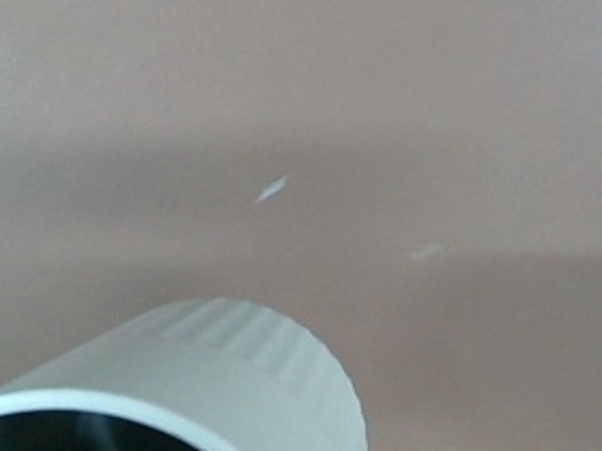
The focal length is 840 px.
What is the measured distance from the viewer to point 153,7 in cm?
32.1

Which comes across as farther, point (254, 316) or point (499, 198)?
point (499, 198)

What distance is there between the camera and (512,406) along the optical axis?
318mm

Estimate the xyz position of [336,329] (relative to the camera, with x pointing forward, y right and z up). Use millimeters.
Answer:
(328, 14, -41)

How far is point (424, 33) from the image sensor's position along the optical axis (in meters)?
0.301

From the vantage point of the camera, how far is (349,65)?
12.17 inches

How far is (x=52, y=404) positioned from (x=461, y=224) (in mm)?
203

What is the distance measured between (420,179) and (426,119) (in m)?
0.023

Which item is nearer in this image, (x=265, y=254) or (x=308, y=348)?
(x=308, y=348)

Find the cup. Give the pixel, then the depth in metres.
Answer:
(205, 441), 0.133 metres

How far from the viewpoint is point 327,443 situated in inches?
6.64

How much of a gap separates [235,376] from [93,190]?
190mm

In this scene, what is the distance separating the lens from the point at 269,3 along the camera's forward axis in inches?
12.27

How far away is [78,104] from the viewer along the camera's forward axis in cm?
33.3

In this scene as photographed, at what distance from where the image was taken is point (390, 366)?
326mm

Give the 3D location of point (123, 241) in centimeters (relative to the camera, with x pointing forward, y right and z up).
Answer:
(34.0, -6.9, -0.6)

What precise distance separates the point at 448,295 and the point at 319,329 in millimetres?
53

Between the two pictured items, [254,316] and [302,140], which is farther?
[302,140]
